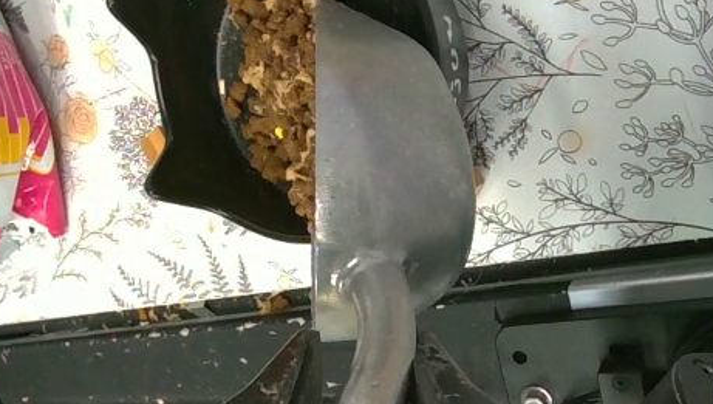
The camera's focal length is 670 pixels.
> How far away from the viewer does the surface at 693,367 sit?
15.6 centimeters
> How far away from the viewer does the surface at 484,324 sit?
29.4 centimeters
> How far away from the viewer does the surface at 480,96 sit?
27.7 centimeters
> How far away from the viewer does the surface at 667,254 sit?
25.7 centimeters
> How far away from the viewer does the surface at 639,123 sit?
24.9 centimeters
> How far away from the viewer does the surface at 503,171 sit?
27.8 centimeters
